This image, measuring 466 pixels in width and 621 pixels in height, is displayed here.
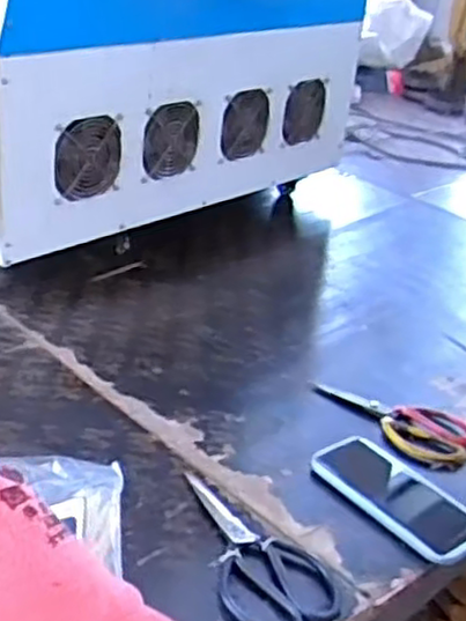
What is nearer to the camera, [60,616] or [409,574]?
[60,616]

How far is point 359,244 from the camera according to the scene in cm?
157.4

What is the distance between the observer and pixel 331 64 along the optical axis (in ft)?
4.61

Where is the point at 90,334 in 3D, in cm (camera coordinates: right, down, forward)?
(-17.8, 3.0, 102.4)

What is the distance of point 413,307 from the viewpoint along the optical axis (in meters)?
1.25

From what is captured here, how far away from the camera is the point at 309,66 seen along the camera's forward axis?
4.519 feet

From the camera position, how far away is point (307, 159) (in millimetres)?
1469

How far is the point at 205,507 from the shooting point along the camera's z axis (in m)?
0.77

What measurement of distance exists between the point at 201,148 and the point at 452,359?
0.49m

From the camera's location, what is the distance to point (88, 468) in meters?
0.79

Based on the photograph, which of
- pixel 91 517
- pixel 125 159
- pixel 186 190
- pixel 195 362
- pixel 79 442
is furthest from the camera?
pixel 186 190

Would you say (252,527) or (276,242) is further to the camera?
(276,242)

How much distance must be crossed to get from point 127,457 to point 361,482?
0.760 feet

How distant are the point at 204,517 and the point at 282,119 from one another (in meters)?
0.82

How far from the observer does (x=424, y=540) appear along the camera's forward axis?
2.485 ft

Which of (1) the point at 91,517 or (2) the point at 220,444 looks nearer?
(1) the point at 91,517

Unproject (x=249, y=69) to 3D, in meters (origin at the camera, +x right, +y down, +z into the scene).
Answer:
(0.025, -0.377, 1.278)

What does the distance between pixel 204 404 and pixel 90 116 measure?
1.393 ft

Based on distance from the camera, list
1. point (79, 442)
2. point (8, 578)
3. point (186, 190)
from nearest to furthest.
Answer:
1. point (8, 578)
2. point (79, 442)
3. point (186, 190)

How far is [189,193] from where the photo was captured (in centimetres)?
127.8

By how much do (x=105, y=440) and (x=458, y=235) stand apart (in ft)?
3.06

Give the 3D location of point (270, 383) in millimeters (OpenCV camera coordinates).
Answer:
(43, 85, 983)

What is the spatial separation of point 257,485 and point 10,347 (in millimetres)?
354
